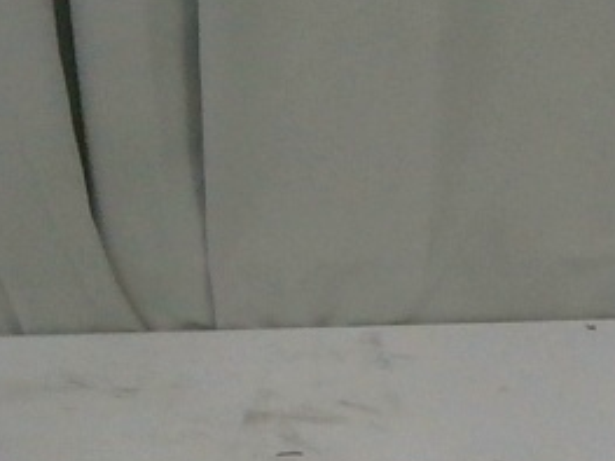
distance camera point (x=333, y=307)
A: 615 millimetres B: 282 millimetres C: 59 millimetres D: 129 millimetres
A

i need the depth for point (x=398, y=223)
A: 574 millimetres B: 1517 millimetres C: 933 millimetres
A

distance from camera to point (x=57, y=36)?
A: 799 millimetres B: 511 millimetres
B

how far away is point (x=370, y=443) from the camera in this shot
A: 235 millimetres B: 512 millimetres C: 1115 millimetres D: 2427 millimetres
B

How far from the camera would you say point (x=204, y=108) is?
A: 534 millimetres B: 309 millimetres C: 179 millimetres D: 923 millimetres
A

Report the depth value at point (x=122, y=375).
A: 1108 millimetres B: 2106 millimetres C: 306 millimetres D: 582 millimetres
D

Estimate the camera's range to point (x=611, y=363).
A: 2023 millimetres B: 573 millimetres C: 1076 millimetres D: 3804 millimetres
B

